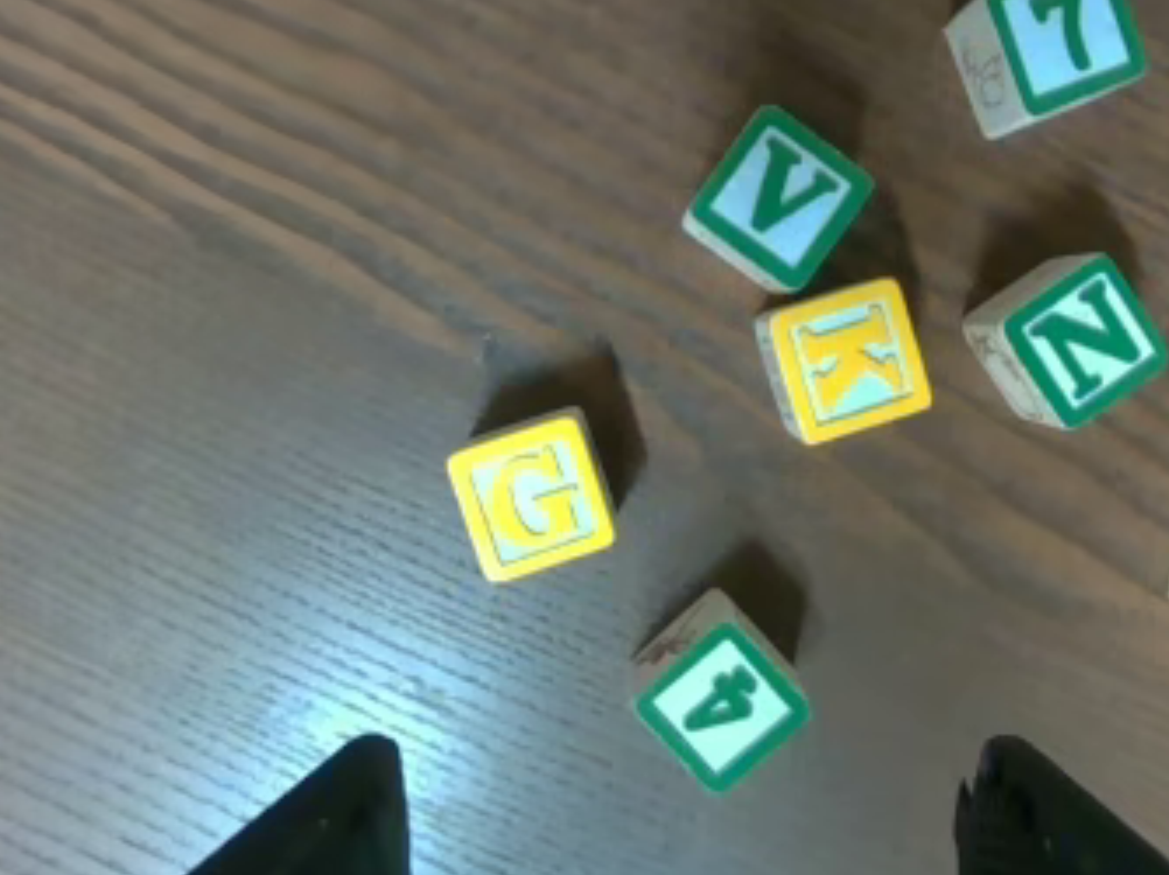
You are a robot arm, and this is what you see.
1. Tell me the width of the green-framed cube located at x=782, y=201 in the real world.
about 3.0 centimetres
